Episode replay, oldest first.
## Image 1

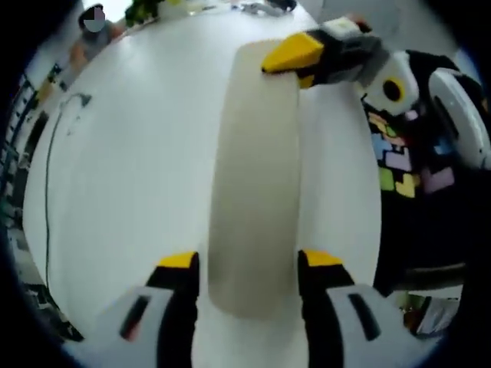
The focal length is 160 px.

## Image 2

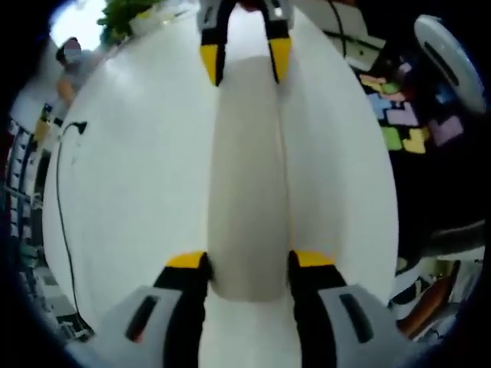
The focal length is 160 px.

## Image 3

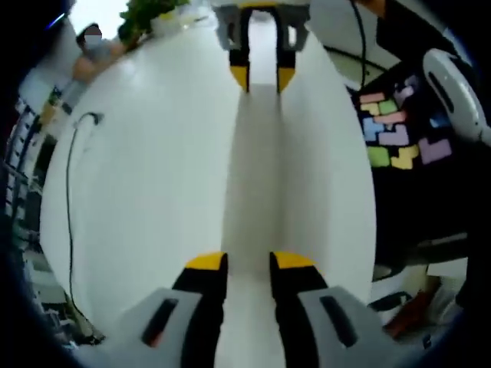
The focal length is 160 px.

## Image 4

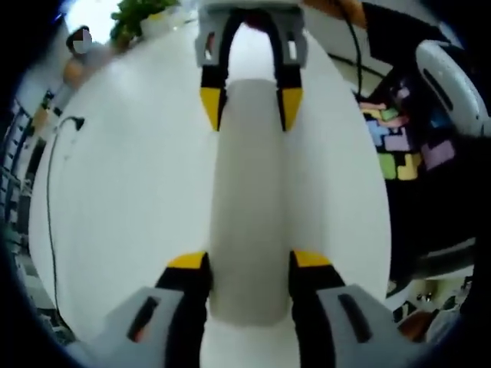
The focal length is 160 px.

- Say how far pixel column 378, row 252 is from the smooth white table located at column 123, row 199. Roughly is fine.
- 11 inches
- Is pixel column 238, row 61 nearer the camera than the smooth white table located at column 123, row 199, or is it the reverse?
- The smooth white table located at column 123, row 199
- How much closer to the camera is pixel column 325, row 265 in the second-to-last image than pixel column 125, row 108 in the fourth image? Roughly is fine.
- 2 inches
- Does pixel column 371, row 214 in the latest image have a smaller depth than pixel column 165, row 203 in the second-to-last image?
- Yes
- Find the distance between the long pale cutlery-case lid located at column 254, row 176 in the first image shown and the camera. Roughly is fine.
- 4 inches
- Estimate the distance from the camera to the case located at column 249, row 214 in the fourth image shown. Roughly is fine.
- 4 inches
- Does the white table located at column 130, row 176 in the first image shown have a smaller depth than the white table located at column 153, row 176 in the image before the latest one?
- Yes
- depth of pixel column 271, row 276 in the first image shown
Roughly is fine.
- 3 inches
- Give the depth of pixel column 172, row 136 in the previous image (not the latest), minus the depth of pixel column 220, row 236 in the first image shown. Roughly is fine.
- 4 inches
